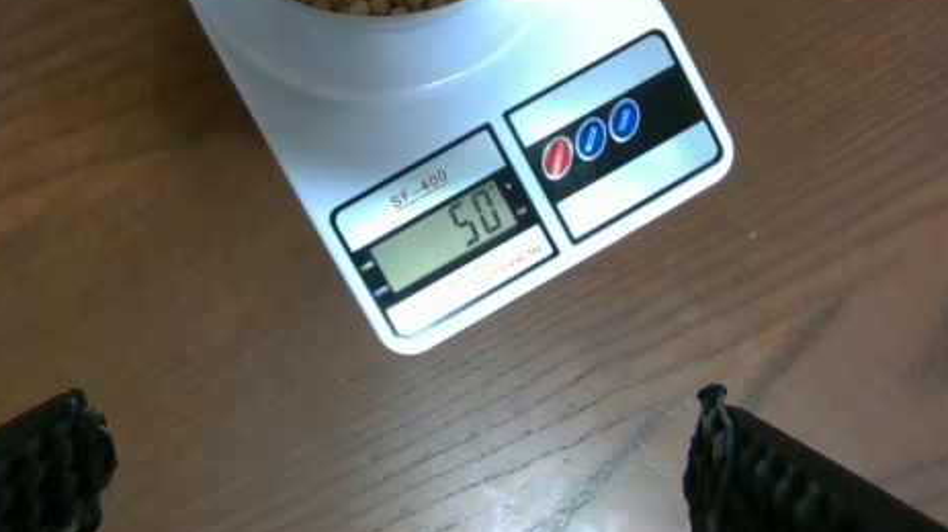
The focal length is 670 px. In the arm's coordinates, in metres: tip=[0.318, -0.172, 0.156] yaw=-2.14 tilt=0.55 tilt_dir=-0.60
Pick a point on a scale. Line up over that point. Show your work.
Scale: at (492, 131)
Going straight down, the gripper lands at: (394, 338)
Gap right in the image ≈ 0.036 m
Gap up in the image ≈ 0.075 m
Image right, in the arm's axes = (cos(yaw), sin(yaw)) = (cos(-2.14), sin(-2.14)) = (-0.539, -0.842)
Image up, in the arm's axes = (-sin(yaw), cos(yaw)) = (0.842, -0.539)
Move = gap right × image right + gap up × image up = 0.036 × (-0.539, -0.842) + 0.075 × (0.842, -0.539) = (0.044, -0.071) m
Goal = tip + move = (0.318, -0.172) + (0.044, -0.071) = (0.362, -0.243) m
Distance to move = √(0.044² + (-0.071)²) = 0.084 m
Lined up to begin with (within 0.02 m)? 0.084 ≥ 0.02, so no
